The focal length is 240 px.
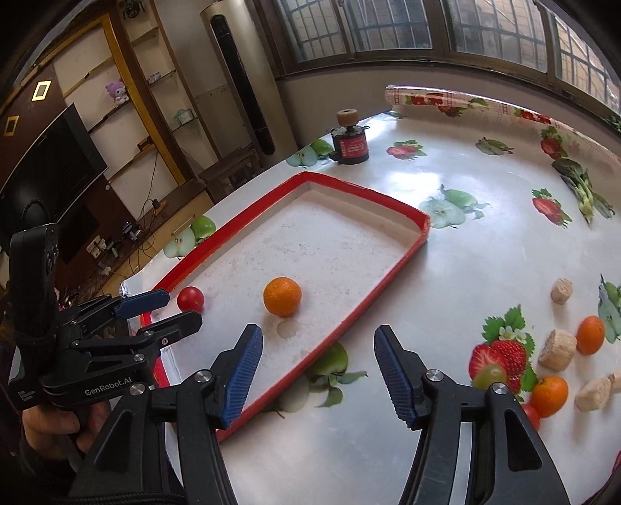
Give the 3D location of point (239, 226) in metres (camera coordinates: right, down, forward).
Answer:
(-0.103, -0.054, 0.302)

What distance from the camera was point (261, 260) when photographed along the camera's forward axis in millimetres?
272

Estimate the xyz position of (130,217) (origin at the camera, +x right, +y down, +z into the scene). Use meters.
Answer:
(-1.573, -0.424, 1.534)

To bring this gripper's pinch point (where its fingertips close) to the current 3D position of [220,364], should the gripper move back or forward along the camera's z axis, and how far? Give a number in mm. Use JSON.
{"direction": "back", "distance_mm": 45}

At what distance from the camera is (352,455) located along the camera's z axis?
0.427 feet

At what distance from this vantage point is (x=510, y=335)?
0.147 m

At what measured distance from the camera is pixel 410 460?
4.57 inches

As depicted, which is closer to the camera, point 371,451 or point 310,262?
point 371,451

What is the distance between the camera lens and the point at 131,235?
53.78 inches

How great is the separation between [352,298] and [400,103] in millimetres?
479

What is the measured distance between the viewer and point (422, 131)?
0.414m

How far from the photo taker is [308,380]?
0.578 ft

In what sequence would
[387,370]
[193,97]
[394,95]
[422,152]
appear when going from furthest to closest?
[193,97]
[394,95]
[422,152]
[387,370]

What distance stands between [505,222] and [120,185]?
2248mm

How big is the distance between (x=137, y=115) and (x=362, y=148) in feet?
6.409

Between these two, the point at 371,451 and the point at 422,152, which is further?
the point at 422,152

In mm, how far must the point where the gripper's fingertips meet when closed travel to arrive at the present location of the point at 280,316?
89

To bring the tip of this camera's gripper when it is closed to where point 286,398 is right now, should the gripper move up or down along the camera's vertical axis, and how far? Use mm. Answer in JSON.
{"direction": "down", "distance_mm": 68}

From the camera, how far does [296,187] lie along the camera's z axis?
13.16 inches

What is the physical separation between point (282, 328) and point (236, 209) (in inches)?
8.71

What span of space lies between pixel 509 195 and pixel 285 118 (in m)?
1.944

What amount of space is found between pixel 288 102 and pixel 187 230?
198.5 cm

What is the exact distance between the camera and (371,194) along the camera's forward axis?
262mm

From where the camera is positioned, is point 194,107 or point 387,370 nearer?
point 387,370

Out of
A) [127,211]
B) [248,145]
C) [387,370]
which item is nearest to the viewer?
[387,370]

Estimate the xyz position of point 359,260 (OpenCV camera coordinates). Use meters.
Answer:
(0.043, -0.007, 0.237)

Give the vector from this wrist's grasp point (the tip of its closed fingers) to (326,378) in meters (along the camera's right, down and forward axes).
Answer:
(0.007, 0.050, 0.045)
